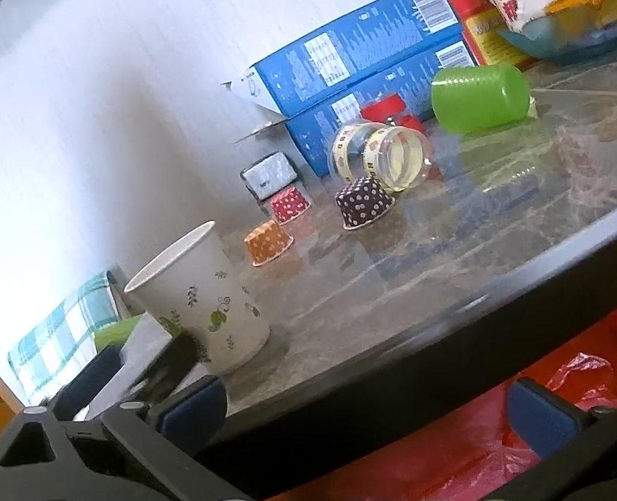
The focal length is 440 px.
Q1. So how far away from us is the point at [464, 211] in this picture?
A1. That's 0.282m.

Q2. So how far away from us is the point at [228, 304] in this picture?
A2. That's 0.263m.

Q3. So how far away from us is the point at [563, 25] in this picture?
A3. That's 0.433m.

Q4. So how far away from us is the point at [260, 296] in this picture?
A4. That's 0.368m.

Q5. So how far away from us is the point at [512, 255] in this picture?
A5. That's 0.204m.

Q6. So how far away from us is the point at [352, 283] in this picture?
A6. That's 0.287m.

